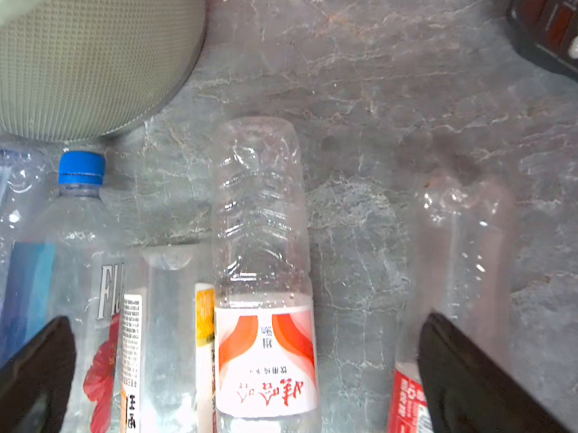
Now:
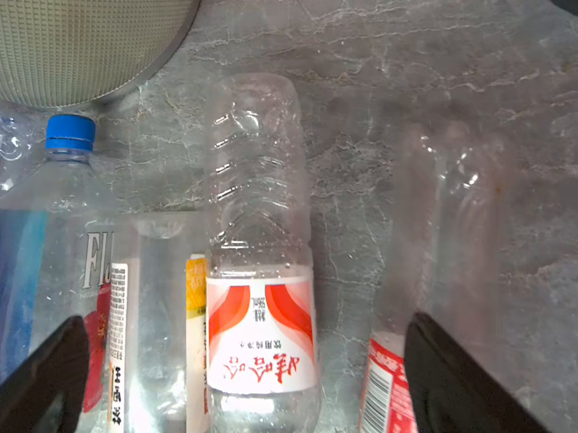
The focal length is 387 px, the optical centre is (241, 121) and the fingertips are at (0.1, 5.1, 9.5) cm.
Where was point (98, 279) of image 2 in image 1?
[111, 310]
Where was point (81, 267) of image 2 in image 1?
[91, 297]
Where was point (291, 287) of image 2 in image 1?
[295, 316]
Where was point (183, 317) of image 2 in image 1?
[193, 345]
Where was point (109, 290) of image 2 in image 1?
[120, 320]
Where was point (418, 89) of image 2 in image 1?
[403, 129]
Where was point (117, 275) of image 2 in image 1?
[131, 306]
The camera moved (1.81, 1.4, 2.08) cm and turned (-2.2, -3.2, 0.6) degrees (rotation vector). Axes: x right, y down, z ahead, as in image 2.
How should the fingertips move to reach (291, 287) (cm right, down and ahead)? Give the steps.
In image 1: (295, 316)
Lens distortion: small
Corrected for the turn = (295, 316) rotated by (2.2, 3.2, -0.6) degrees = (318, 299)
Shift in x = 318 - 291 = 27 px
Pixels from centre = 318 - 241 = 77 px
Depth = (focal length × move right - pixels from centre × move ahead) / shift = (387 × 1.81 - 77 × 2.08) / 27 = (700.47 - 160.16) / 27 = 540.31 / 27 = 20.0 cm
Right of the camera ≈ 2.6 cm
Down from the camera ≈ 8.0 cm
From the fingertips = (right, down, depth) - fingertips = (2.6, 8.0, 20.0) - (0.1, 5.1, 9.5) = (2.5, 2.9, 10.5) cm
Between the fingers? no
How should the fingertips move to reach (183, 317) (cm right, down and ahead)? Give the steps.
In image 1: (193, 345)
Lens distortion: small
Corrected for the turn = (193, 345) rotated by (2.2, 3.2, -0.6) degrees = (218, 325)
Shift in x = 218 - 183 = 35 px
Pixels from centre = 218 - 241 = -23 px
Depth = (focal length × move right - pixels from centre × move ahead) / shift = (387 × 1.81 - (-23) × 2.08) / 35 = (700.47 - (-47.84)) / 35 = 748.31 / 35 = 21.4 cm
Right of the camera ≈ -3.2 cm
Down from the camera ≈ 10.1 cm
From the fingertips = (right, down, depth) - fingertips = (-3.2, 10.1, 21.4) - (0.1, 5.1, 9.5) = (-3.3, 5.0, 11.9) cm
Between the fingers? no
